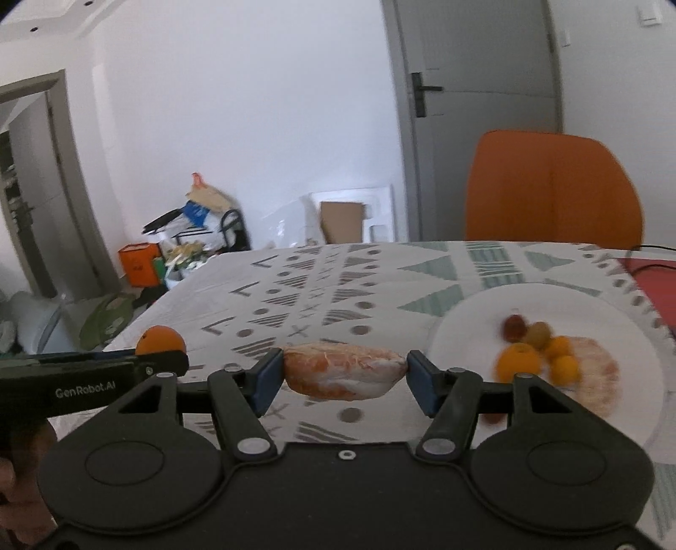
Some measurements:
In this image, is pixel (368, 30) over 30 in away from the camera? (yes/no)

yes

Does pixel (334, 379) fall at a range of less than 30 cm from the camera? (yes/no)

yes

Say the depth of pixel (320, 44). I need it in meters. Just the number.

1.318

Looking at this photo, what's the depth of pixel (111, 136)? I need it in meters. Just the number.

1.798

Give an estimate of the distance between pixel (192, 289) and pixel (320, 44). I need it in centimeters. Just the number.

151.8

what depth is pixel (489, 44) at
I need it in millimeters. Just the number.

1126

